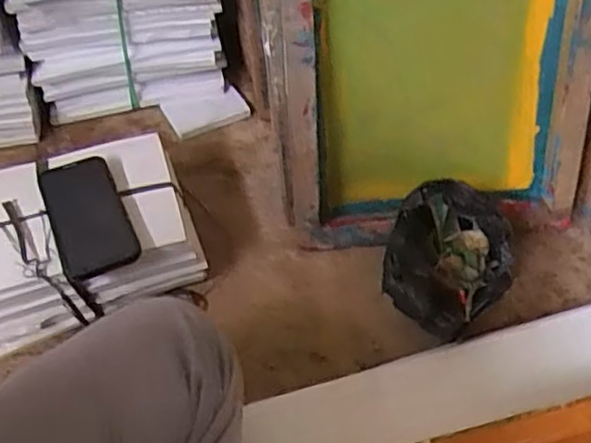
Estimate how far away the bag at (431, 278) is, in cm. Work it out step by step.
Opposite edges: (447, 179), (447, 342)
Real size ≈ 19.1 cm
Apparent size = 342 − 179 = 163 px
Focal length ≈ 660 px
Depth = focal length × real size / apparent size = 660 × 19.1 / 163 = 77.3 cm
